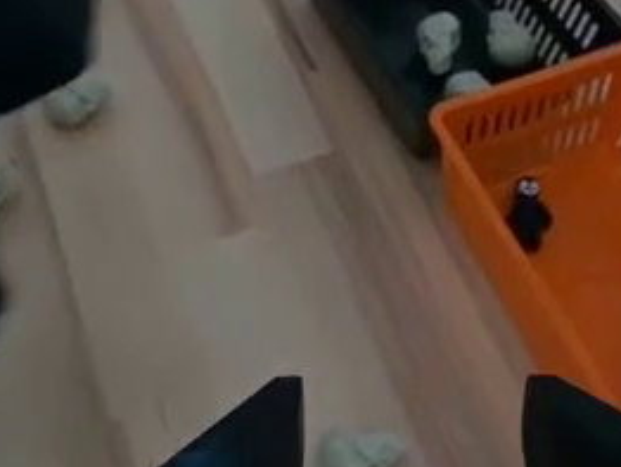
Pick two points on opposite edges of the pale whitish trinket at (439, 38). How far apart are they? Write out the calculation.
Real size ≈ 3.2 cm
Edge pixels: (439, 13), (439, 74)
Size in the image = 74 − 13 = 61 px
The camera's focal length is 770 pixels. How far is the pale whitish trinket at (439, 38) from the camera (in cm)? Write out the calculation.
Distance = focal length × real size ÷ size in the image = 770 × 3.2 ÷ 61 = 40.4 cm
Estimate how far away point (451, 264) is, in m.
0.348
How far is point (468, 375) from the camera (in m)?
0.322
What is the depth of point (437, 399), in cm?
31.7
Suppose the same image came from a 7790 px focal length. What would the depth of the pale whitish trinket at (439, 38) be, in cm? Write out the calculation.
Distance = focal length × real size ÷ size in the image = 7790 × 3.2 ÷ 61 = 408.7 cm
